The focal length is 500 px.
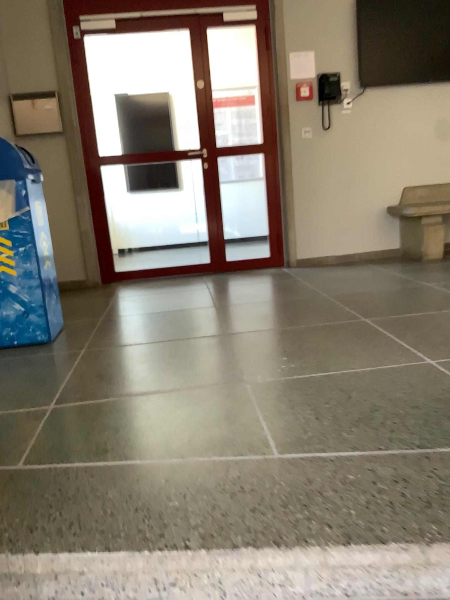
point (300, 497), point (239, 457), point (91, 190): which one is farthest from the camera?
point (91, 190)

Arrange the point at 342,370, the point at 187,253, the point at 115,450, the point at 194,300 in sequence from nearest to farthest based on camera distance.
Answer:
1. the point at 115,450
2. the point at 342,370
3. the point at 194,300
4. the point at 187,253

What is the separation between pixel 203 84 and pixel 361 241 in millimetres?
1958

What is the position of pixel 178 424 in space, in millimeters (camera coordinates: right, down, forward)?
(-147, 419, 1614)

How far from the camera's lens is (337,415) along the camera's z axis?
157 cm

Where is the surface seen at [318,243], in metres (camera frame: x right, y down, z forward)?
(0.86, -0.45, 4.57)

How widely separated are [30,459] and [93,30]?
12.5ft

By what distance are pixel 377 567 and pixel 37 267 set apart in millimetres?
2198

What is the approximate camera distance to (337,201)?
4.53 meters

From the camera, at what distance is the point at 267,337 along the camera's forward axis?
7.95ft

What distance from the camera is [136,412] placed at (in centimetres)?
173

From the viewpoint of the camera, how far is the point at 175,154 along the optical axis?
442 cm

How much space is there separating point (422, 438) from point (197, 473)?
2.03ft

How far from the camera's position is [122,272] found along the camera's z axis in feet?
14.7

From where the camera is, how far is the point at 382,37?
14.0ft

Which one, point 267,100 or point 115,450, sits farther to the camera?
point 267,100

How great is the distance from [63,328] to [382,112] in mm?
3288

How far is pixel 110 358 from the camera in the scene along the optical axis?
2312mm

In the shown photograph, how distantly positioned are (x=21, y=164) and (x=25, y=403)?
51.8 inches

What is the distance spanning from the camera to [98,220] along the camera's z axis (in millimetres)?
4371

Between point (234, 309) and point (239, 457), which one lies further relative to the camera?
point (234, 309)

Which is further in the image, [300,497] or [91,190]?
[91,190]

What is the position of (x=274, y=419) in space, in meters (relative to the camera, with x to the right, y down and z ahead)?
(0.16, 0.40, 1.59)
